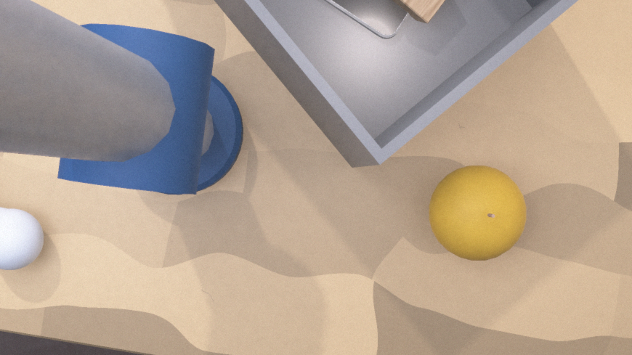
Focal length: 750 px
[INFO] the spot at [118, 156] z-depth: 14.0 in
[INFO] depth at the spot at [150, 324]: 23.2 in
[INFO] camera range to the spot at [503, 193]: 21.2 in
